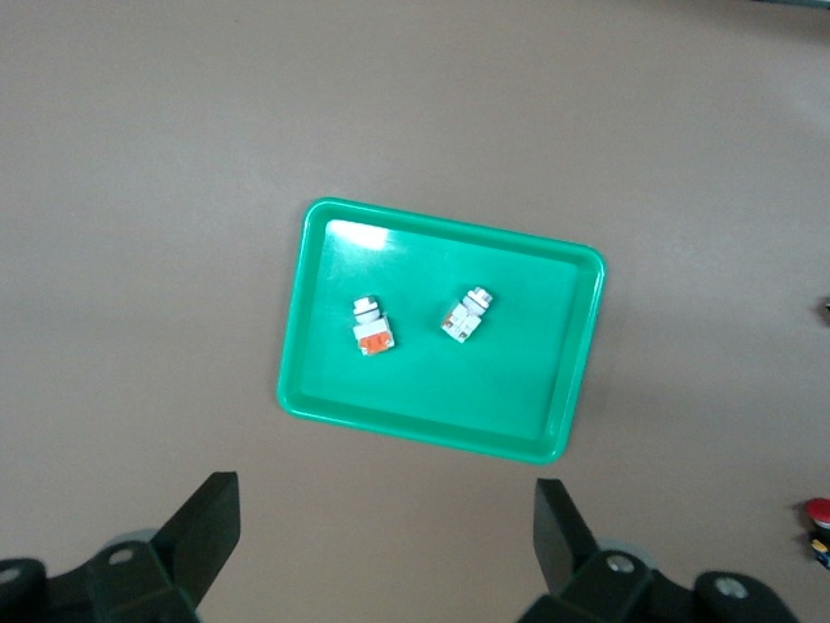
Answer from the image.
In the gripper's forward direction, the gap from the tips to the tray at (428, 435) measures 0.407 m.
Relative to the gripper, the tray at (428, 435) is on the right.
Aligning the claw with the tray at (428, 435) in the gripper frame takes 0.021 m right and 0.110 m down.
